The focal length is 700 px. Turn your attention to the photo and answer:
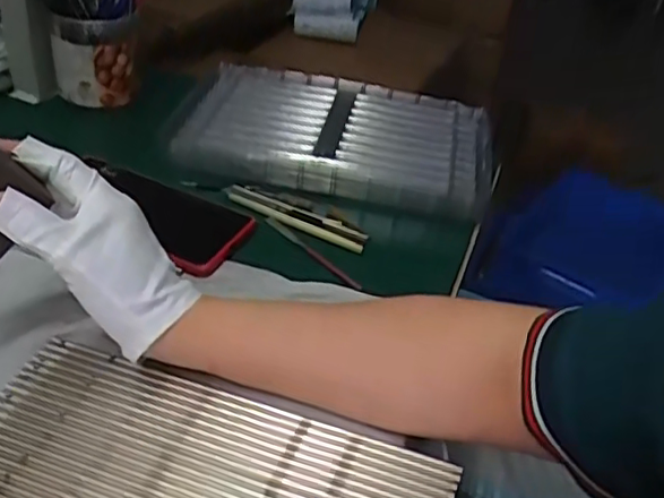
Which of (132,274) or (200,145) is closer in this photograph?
(132,274)

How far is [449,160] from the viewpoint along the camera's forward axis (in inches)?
23.84

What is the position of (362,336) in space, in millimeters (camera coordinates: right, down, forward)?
(17, 48, 381)

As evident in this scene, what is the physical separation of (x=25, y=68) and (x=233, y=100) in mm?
190

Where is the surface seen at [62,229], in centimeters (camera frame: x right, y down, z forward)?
(-14.0, -1.0, 36.5)

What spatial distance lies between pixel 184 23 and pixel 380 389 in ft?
2.27

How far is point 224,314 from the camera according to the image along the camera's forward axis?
0.40 meters

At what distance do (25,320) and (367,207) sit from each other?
27.6 centimetres

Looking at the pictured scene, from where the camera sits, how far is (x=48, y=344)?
1.398ft

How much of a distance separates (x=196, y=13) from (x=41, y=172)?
1.892 feet

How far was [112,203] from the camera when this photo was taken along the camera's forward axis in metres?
0.39

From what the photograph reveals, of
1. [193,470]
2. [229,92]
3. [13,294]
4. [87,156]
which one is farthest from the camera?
[229,92]

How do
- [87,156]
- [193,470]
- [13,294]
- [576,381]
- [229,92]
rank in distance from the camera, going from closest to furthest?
[576,381] < [193,470] < [13,294] < [87,156] < [229,92]

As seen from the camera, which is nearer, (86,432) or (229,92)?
(86,432)

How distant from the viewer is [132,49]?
2.000ft

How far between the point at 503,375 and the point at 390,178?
0.25m

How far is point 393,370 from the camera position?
1.254 feet

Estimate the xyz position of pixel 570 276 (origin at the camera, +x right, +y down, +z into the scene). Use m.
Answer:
(0.449, 0.052, 1.324)

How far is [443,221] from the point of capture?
592 mm

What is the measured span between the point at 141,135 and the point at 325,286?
22.2 centimetres

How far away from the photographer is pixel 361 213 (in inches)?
22.83

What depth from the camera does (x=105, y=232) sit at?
0.37 metres
